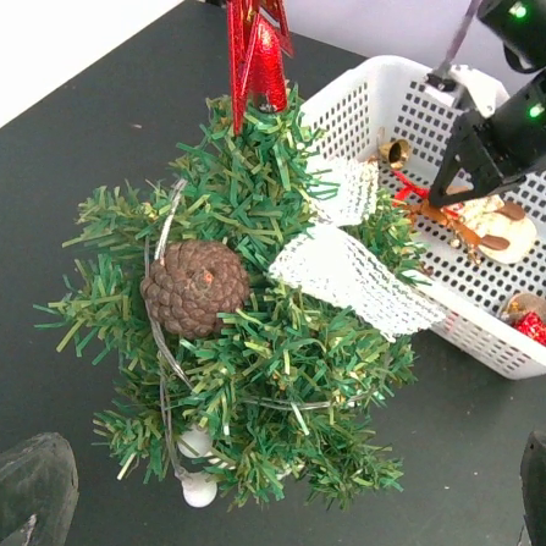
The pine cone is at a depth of 175 mm.
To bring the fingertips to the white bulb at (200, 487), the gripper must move 47 mm left, 102 mm down and 87 mm forward.
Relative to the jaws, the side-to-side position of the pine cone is 39 mm left.
